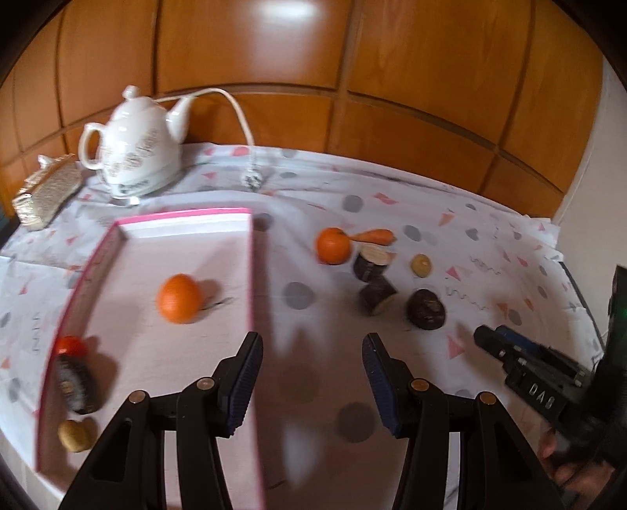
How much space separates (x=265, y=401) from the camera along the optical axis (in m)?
0.152

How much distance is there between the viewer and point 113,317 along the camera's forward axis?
0.557 feet

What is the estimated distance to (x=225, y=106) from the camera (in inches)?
14.33

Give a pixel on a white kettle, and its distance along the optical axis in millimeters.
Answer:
(137,155), 260 millimeters

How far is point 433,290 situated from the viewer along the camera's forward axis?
0.262 meters

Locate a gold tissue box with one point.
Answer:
[47,192]

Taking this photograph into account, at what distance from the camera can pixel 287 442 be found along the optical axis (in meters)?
0.134

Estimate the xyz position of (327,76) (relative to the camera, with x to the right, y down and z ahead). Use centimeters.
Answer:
(2.9, -35.4, 32.7)

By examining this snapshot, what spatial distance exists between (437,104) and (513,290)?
374 mm

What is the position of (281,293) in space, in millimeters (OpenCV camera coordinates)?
(-28, 18, 221)

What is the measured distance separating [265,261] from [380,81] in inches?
15.38

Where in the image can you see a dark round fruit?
(75, 387)

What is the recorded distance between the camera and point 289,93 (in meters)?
0.355

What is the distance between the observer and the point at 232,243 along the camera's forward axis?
0.843 feet

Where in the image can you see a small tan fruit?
(73, 436)

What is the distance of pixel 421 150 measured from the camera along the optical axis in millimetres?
421

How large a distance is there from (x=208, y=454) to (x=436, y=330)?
0.770ft

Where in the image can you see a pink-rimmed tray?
[246, 275]

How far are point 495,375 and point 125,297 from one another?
15.44 inches

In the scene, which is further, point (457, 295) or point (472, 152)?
point (472, 152)

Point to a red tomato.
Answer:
(69, 345)

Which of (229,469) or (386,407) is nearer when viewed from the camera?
(386,407)

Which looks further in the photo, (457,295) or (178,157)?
(178,157)
